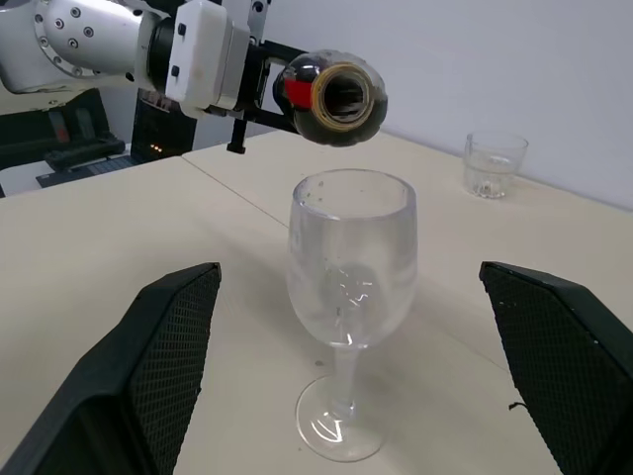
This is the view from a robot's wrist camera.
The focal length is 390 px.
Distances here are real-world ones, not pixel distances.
The estimated distance from the point at (393, 401) to the point at (213, 278) is twenty-one centimetres.
The distance from the camera to the point at (310, 86) is nineteen centimetres.
The picture puts the point at (393, 401) at a depth of twenty-seven centimetres.
